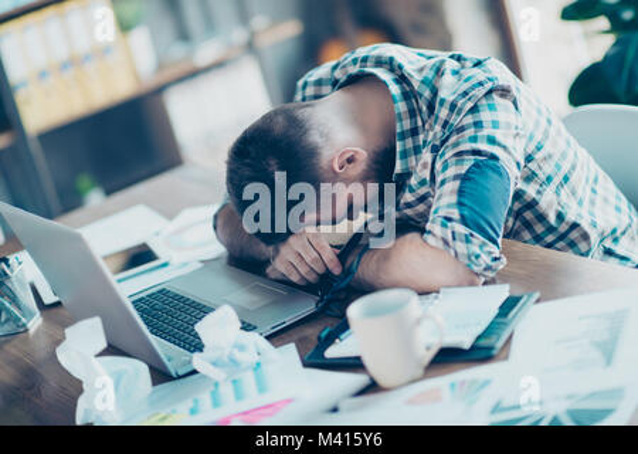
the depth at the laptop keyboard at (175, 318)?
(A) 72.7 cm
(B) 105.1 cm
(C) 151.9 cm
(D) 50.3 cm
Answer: C
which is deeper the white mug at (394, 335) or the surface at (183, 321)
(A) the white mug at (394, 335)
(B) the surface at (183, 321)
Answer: B
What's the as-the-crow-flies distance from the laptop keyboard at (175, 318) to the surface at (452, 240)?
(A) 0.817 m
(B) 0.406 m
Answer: B
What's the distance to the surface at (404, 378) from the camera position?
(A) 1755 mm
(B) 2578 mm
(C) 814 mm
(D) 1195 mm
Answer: D
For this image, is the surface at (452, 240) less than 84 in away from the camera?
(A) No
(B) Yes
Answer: B
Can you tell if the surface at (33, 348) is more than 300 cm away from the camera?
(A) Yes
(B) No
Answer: B
